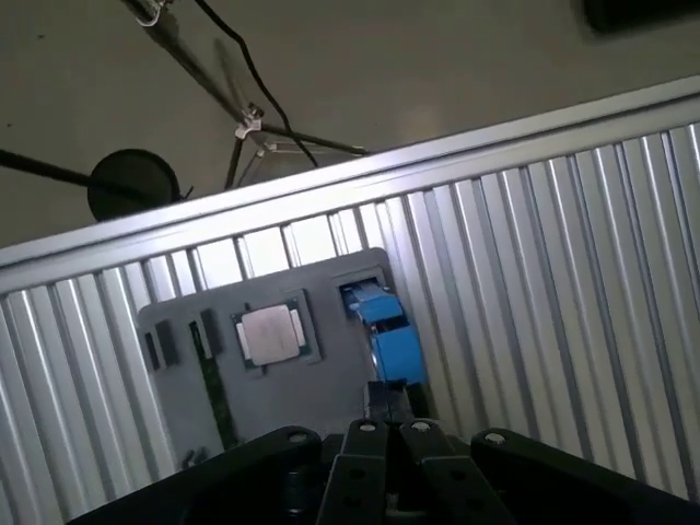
Question: Find how much deeper point (618, 91) is than point (210, 420) in this image. Use inches.
Answer: roughly 32.6 in

Question: Find how much deeper point (428, 46) is than point (27, 450) in this image. Use inches.
Answer: roughly 32.3 in

Question: depth from camera for point (371, 475)
Use inches.
Answer: roughly 3.2 in

Question: Along the viewing direction, how far away is point (557, 299), in inches?
Answer: roughly 14.0 in

Question: Point (263, 62) — depth, in inches?
Answer: roughly 46.2 in

Question: Based on this photo, what's the distance between point (27, 450) and point (371, 475), in inches?
Answer: roughly 15.7 in

Question: How much is the distance from point (428, 46) to point (263, 62), in inches?
Answer: roughly 17.8 in

